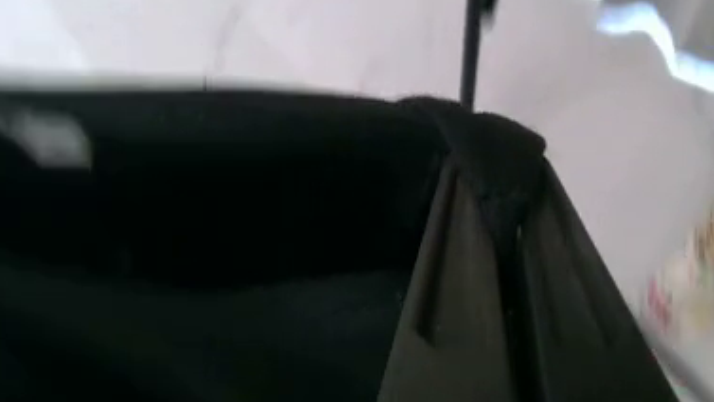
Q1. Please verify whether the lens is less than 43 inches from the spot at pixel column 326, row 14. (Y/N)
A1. N.

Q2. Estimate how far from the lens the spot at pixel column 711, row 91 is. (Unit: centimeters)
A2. About 123.1 centimeters.

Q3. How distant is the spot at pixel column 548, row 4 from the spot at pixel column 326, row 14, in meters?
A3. About 0.536 meters.

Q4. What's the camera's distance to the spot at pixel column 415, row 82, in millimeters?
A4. About 1343 millimeters.

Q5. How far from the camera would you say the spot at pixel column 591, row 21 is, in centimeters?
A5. About 137.1 centimeters.

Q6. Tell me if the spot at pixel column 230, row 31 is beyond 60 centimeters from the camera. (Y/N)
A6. Y.

